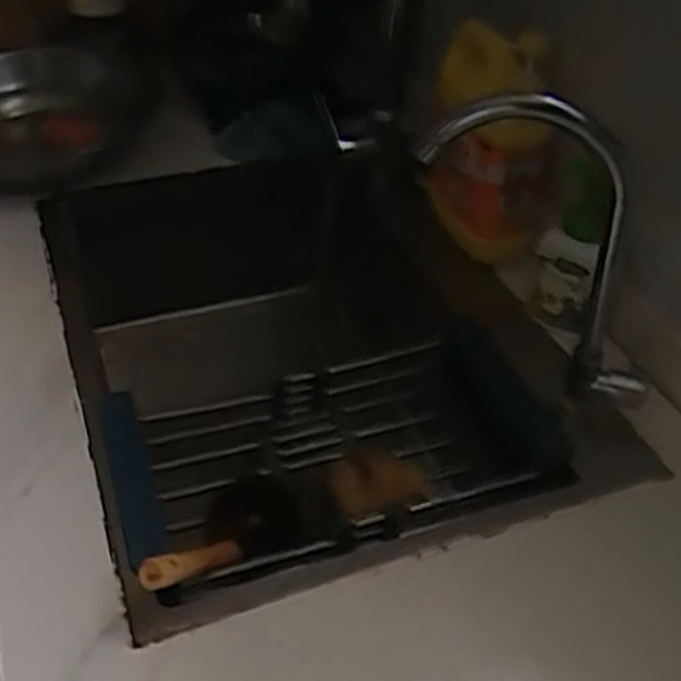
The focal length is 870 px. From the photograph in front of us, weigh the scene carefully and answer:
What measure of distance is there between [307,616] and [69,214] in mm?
593

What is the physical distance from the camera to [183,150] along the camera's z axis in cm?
108.4

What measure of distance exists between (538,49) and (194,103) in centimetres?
46.4

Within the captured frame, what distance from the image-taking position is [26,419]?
0.748 m

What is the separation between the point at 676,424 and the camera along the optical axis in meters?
0.726

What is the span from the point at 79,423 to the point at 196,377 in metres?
0.379

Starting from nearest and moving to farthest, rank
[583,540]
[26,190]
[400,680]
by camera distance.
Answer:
[400,680]
[583,540]
[26,190]

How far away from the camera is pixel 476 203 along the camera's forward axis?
862mm

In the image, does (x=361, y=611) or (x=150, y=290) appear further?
(x=150, y=290)

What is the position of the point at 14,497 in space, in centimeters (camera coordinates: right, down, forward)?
(-25.7, 12.4, 68.1)

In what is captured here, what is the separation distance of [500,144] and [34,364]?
1.559 ft

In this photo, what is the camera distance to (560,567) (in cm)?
65.8

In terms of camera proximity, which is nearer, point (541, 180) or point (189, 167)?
point (541, 180)

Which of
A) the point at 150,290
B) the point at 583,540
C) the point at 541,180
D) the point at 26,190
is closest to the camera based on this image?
the point at 583,540

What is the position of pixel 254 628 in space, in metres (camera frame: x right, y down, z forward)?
(-0.059, 0.198, 0.599)

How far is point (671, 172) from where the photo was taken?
2.295ft

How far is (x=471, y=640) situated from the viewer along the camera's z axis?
23.64 inches

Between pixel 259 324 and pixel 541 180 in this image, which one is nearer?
pixel 541 180

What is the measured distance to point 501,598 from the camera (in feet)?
2.061

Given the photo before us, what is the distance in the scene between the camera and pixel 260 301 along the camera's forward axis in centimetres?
114.9

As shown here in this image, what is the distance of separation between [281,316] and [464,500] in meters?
0.483

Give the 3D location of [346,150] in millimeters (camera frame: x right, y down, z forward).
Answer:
(7, -232, 1051)

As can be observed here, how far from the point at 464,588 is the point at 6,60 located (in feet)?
3.005
